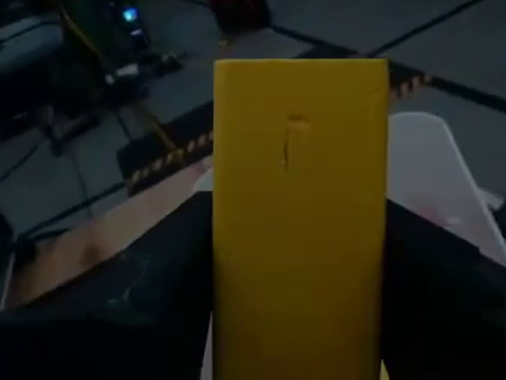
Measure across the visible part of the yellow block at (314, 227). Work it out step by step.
True span ≈ 2.9 cm
Endpoints: (213, 226), (383, 228)
Span in pixels = √((383 - 213)² + (228 - 226)²) = 170 px
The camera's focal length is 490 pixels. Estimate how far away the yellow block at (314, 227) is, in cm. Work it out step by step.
Distance from the camera = focal length · true span / span in pixels = 490 · 2.9 / 170 = 8.4 cm
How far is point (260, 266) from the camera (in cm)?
8.5
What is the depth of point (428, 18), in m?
2.786
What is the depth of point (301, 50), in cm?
305.6
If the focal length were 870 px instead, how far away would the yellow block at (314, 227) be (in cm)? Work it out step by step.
Distance from the camera = focal length · true span / span in pixels = 870 · 2.9 / 170 = 14.8 cm
